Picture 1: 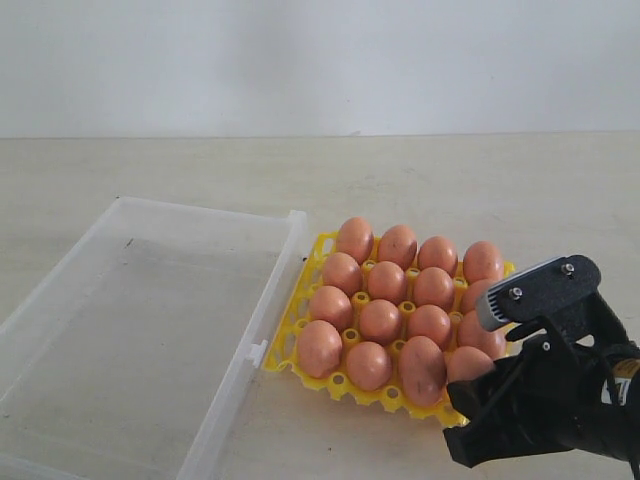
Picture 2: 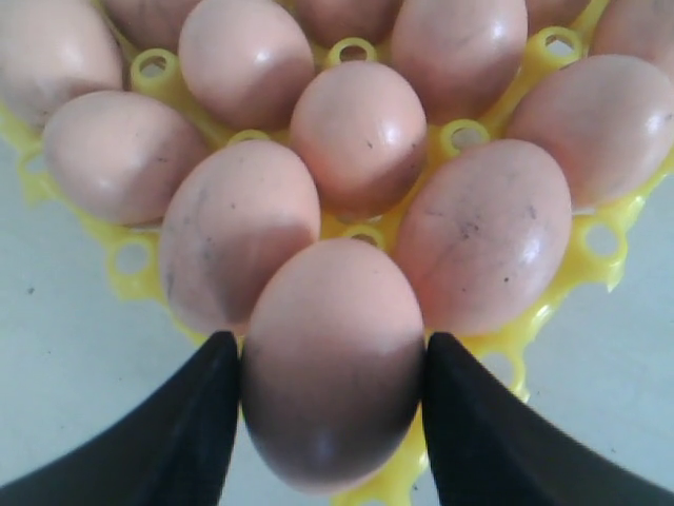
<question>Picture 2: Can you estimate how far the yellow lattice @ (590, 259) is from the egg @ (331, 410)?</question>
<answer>About 9.3 cm.</answer>
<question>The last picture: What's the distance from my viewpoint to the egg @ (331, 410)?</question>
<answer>It's 10.1 cm away.</answer>
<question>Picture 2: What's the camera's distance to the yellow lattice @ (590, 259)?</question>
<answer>Looks like 15.1 cm.</answer>
